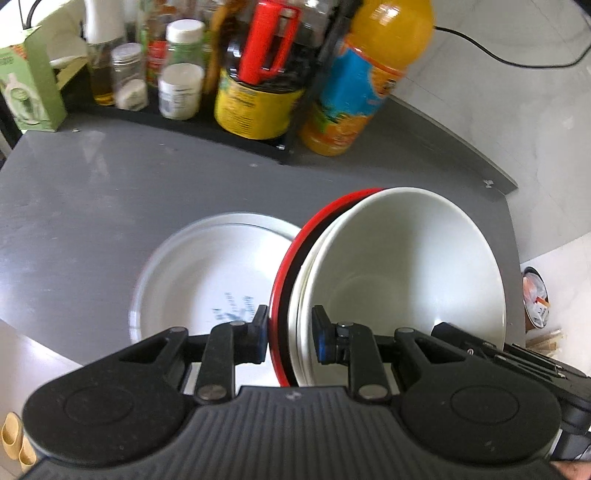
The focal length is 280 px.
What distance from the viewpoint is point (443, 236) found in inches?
6.30

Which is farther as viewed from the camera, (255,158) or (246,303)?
(255,158)

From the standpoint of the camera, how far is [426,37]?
189 millimetres

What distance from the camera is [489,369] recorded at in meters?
0.061

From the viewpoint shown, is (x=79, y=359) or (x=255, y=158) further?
(x=255, y=158)

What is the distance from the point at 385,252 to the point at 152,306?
20.0 centimetres

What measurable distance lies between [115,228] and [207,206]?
109 millimetres

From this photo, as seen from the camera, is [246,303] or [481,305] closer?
[481,305]

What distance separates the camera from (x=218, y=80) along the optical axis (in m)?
0.292

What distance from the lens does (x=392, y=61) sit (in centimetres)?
21.8

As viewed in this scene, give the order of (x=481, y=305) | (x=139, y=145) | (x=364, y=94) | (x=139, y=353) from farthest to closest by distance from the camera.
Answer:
(x=139, y=145)
(x=364, y=94)
(x=481, y=305)
(x=139, y=353)

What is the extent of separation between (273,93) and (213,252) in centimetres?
17.5

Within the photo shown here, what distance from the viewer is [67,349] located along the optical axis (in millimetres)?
195

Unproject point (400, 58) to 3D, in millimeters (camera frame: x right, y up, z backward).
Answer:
(109, 192, -214)

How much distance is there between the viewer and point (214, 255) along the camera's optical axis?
0.267m

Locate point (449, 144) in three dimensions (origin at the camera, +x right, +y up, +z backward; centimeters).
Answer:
(32.7, 21.6, -47.6)

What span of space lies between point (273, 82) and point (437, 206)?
20.4 cm

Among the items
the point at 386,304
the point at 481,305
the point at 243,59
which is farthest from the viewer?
the point at 243,59

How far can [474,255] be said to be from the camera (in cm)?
15.3

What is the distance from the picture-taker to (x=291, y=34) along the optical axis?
20.3cm

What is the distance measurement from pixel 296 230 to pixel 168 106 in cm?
22.7

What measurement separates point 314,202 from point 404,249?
0.608ft

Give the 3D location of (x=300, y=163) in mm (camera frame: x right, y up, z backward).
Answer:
(10, 113, -358)
